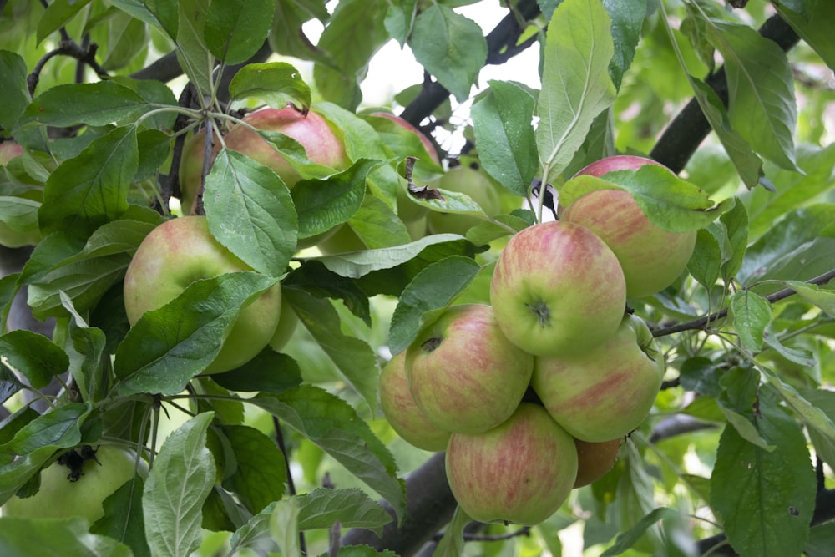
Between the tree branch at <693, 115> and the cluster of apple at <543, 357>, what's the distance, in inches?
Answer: Around 12.0 in, point to point.
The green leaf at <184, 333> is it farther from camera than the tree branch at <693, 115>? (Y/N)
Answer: N
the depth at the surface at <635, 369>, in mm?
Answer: Its depth is about 588 mm.
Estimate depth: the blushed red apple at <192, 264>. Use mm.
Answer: Depth: 598 mm.
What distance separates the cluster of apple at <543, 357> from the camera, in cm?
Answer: Looks like 59.9 cm.
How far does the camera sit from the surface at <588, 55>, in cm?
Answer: About 60.2 cm from the camera.
